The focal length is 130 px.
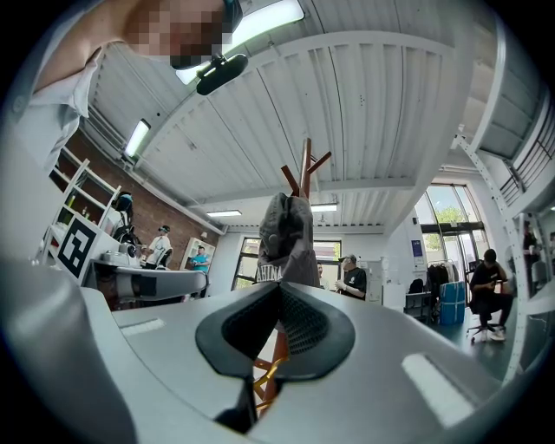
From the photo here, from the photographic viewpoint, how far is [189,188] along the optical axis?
3.162m

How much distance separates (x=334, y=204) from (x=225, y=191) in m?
2.476

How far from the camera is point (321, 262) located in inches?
150.19

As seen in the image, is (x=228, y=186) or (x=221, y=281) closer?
(x=228, y=186)

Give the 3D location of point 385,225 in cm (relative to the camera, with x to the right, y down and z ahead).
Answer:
(308.5, 13.8, 318.3)

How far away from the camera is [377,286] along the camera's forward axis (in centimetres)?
249.4

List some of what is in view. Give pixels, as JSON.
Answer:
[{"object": "seated person", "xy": [485, 291]}]

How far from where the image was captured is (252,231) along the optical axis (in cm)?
456.9

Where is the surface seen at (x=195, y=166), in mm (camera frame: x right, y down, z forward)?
(-1761, -1130, 2391)

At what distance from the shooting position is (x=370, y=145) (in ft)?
4.738

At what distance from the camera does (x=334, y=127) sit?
1.373 meters

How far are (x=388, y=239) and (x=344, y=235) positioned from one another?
52.55 inches

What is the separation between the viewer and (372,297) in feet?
7.940

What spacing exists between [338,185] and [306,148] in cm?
195.0

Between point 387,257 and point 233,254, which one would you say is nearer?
point 387,257

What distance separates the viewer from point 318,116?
130.4 cm

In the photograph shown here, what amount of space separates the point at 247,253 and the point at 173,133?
3.902 meters

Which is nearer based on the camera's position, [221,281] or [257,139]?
[257,139]
